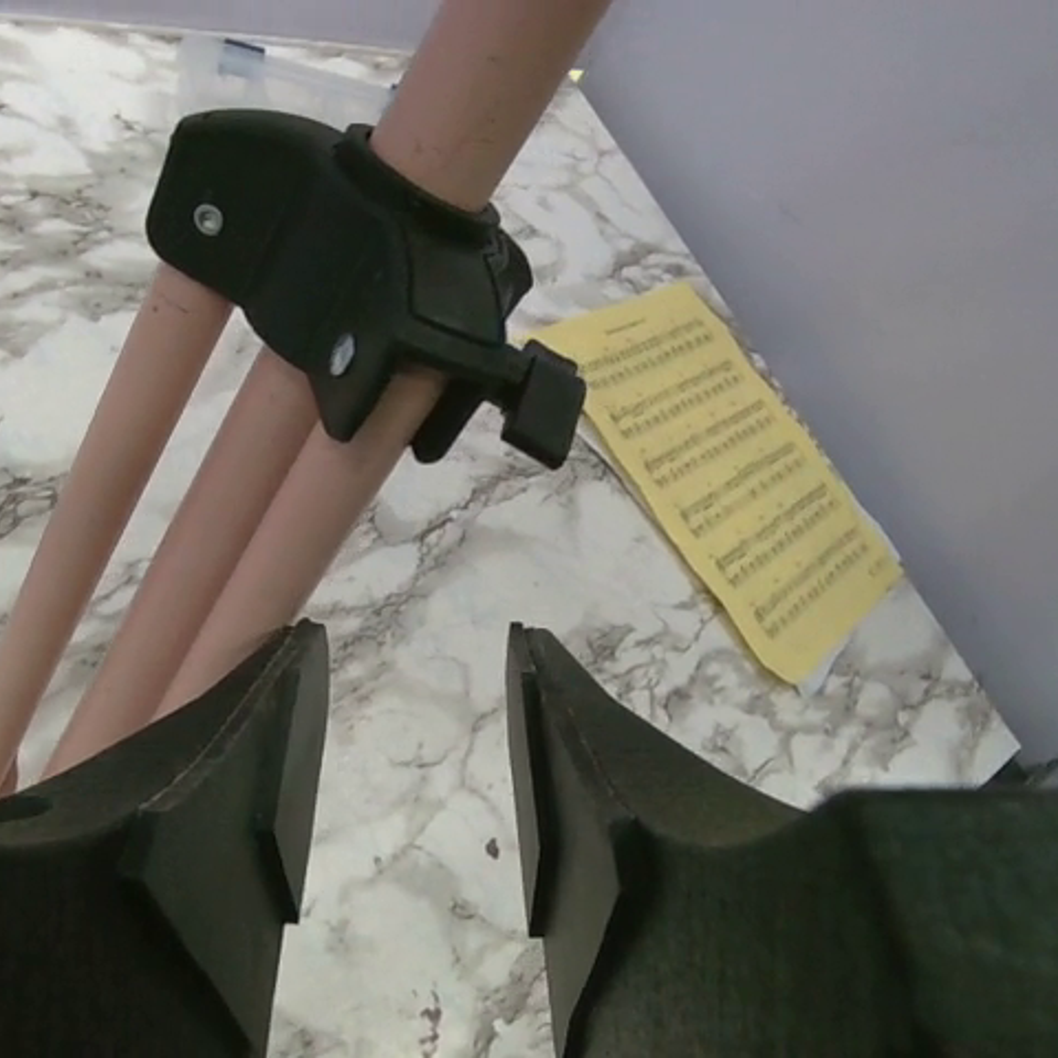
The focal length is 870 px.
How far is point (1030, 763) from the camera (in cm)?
65.5
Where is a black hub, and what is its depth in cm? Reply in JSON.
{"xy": [360, 254], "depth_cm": 11.7}
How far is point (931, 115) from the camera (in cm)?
61.6
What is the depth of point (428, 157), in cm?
11.8
